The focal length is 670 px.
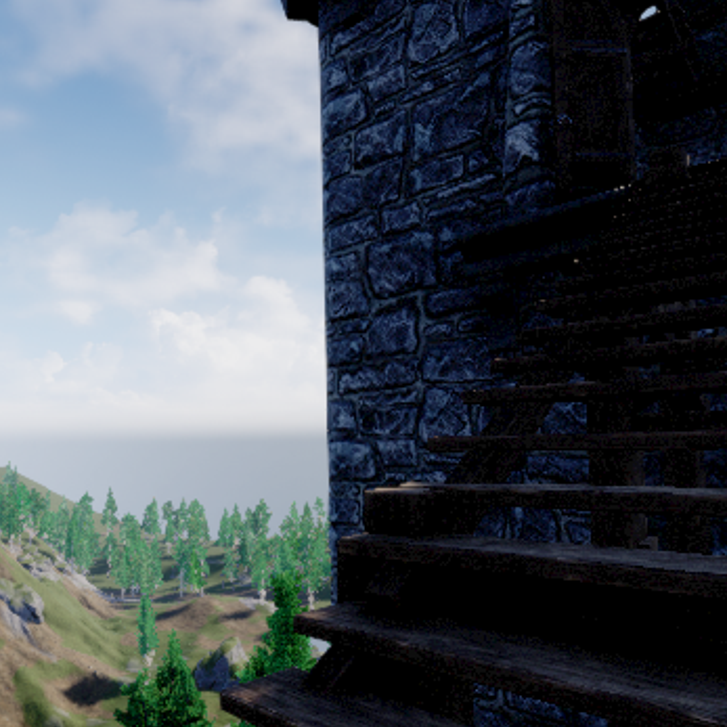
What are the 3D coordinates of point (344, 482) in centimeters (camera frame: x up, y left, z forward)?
(-170, 33, 941)

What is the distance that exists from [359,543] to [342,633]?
0.33 meters

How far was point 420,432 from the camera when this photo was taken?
28.6 ft

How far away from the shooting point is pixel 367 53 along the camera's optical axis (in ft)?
32.1

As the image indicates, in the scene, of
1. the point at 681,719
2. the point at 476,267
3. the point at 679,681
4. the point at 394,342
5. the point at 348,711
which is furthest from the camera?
the point at 394,342

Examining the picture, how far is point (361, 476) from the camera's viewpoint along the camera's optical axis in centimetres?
923

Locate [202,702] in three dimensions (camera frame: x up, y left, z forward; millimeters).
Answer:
(-22924, 10959, 42502)

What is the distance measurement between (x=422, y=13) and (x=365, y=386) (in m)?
4.86

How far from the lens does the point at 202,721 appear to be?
41474mm

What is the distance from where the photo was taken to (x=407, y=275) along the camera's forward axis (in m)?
9.04

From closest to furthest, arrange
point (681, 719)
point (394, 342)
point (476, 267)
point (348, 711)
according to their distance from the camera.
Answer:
point (681, 719), point (348, 711), point (476, 267), point (394, 342)

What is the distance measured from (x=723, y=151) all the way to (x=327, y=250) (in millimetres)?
8880

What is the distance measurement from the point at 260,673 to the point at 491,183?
555 inches

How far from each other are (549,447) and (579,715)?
18.9ft

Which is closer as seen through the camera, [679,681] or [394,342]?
[679,681]

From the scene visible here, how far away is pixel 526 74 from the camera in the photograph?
802cm

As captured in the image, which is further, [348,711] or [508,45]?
[508,45]

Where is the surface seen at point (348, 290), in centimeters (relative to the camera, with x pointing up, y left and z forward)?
(101, 29, 964)

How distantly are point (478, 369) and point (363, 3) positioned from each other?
5496 millimetres

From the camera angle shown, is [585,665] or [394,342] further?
[394,342]

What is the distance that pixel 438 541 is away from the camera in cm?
235

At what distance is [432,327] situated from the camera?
873 centimetres

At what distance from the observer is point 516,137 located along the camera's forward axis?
8031mm
